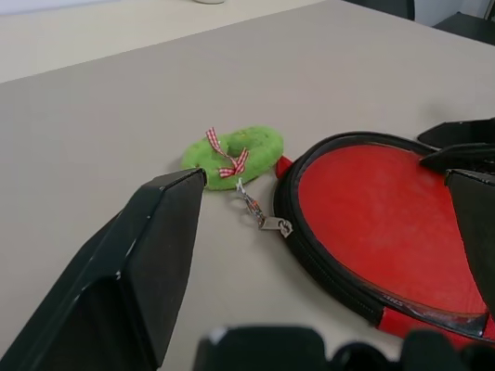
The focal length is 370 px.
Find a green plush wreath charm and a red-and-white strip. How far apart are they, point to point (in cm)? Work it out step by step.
Green plush wreath charm: at (263, 141), depth ~ 28.7 cm
Red-and-white strip: at (226, 172), depth ~ 26.5 cm
Difference across the image ~ 3.4 cm
Depth difference = 28.7 - 26.5 = 2.2 cm
Distance = sqrt(difference across the image**2 + depth difference**2) = sqrt(3.4**2 + 2.2**2) = 4.0 cm
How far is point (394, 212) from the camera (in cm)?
26.0
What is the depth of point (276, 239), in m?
0.244
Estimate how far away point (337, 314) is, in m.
0.206
